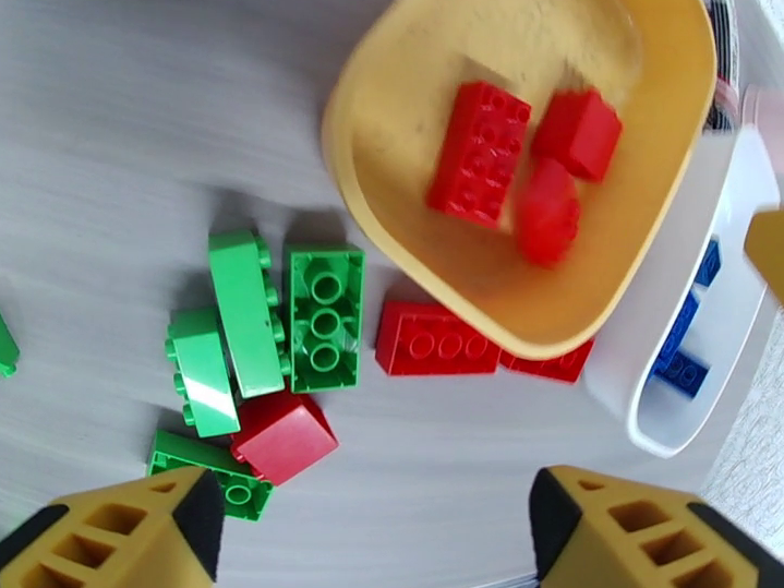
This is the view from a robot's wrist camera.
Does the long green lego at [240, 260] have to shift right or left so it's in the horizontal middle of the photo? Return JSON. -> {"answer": "right"}
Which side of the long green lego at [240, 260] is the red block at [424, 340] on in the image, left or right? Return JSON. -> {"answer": "right"}
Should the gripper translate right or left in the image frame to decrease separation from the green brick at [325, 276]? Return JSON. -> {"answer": "left"}
